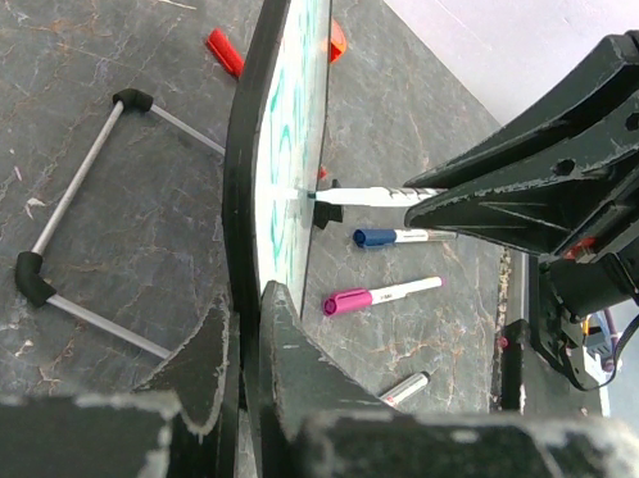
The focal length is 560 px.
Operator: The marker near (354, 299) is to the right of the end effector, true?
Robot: yes
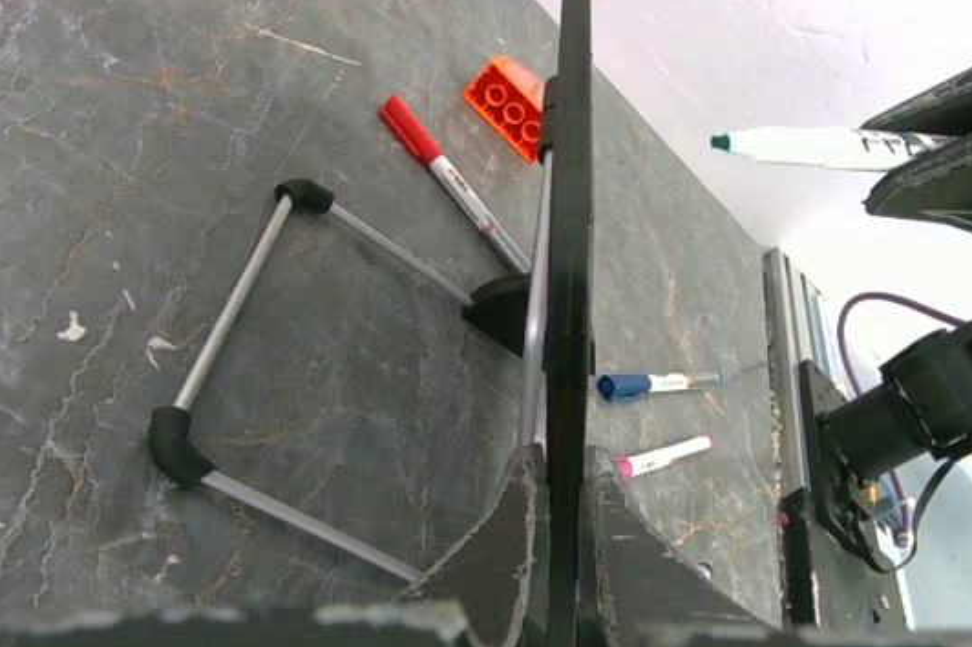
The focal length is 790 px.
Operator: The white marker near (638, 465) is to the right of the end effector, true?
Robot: yes
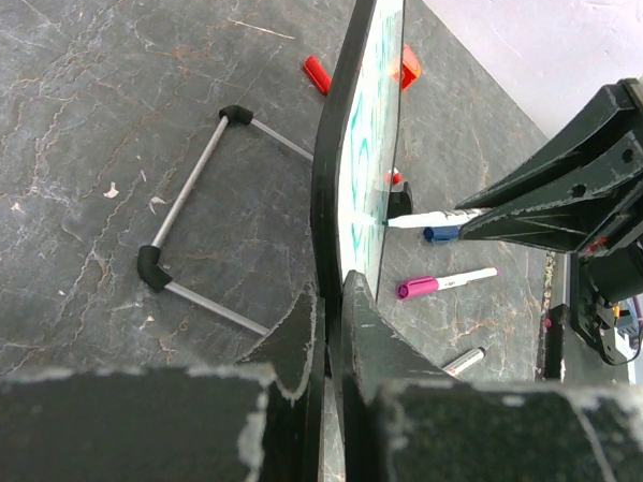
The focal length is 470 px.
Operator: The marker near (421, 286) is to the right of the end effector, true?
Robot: yes
